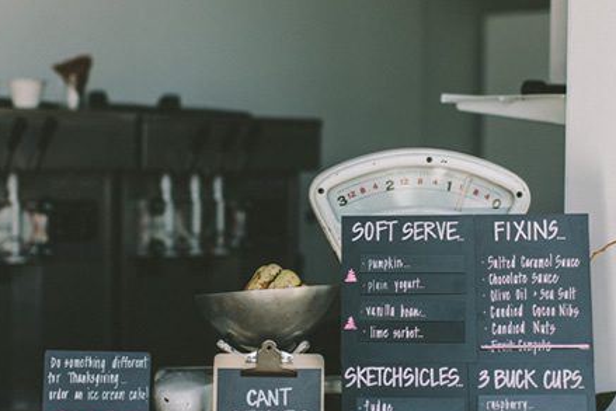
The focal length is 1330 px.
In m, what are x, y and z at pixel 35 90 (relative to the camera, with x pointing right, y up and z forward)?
(-0.85, 0.36, 4.18)

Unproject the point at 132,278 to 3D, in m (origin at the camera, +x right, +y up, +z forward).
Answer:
(-0.58, -0.24, 4.46)

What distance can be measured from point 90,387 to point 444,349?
1.83ft

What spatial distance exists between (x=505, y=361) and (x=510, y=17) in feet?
14.3

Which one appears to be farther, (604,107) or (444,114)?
(444,114)

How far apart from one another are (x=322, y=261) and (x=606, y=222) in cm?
379

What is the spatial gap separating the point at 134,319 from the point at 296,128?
100 centimetres

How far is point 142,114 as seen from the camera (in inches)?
174

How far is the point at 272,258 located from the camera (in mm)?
4926

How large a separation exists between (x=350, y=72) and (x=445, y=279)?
4193 millimetres

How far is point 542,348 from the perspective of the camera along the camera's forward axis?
207cm

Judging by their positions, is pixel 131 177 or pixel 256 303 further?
pixel 131 177

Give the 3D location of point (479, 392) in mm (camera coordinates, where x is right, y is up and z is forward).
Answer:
(267, -291, 2059)

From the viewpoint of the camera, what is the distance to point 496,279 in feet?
6.85

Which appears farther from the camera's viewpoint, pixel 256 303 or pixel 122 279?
pixel 122 279

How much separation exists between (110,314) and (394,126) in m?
2.44

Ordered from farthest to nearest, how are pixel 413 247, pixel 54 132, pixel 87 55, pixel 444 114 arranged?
pixel 444 114, pixel 87 55, pixel 54 132, pixel 413 247

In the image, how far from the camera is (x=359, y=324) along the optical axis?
6.90ft

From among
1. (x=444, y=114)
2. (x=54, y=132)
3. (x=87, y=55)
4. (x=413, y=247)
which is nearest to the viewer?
(x=413, y=247)

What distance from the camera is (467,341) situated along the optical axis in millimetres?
2074

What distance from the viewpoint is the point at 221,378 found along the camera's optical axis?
6.83ft

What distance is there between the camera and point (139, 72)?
209 inches

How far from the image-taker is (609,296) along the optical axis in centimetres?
229
